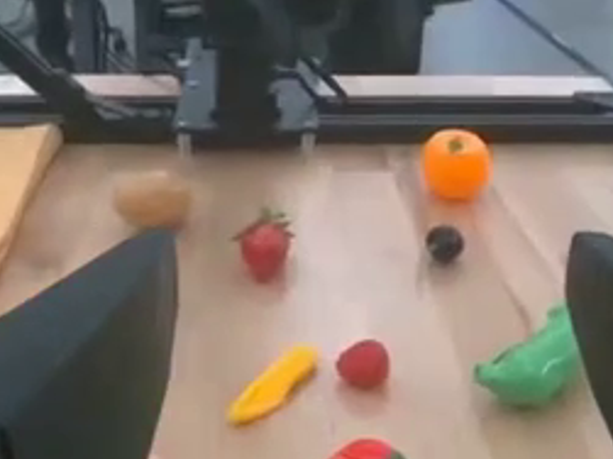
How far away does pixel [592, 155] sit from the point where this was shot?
0.699 metres

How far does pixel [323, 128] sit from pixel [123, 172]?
0.180 metres

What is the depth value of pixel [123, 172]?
0.641 metres

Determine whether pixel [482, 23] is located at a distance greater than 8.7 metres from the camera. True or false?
false

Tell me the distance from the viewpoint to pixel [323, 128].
0.700 metres

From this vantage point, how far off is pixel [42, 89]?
0.666 metres

